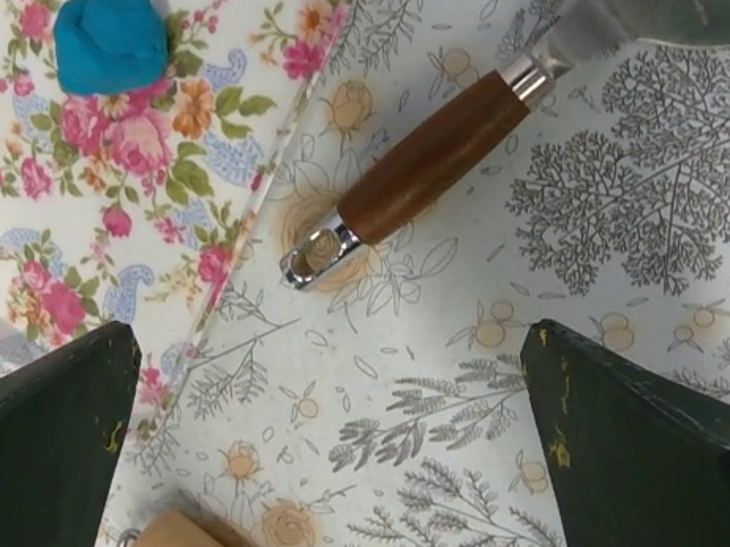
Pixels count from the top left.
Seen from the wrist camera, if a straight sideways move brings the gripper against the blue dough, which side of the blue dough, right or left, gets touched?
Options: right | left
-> right
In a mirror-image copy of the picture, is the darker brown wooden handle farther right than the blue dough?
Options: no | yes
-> no
